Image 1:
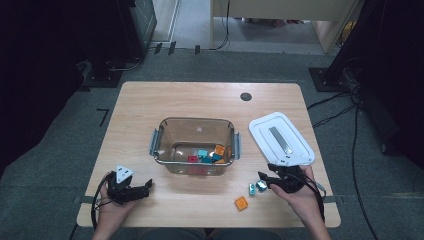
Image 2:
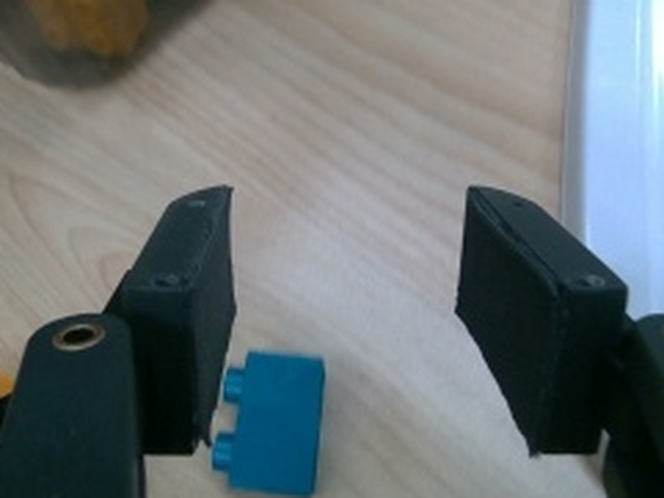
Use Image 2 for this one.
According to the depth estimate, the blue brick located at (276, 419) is 14 cm from the camera.
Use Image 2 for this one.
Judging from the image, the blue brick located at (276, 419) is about 3 cm long.
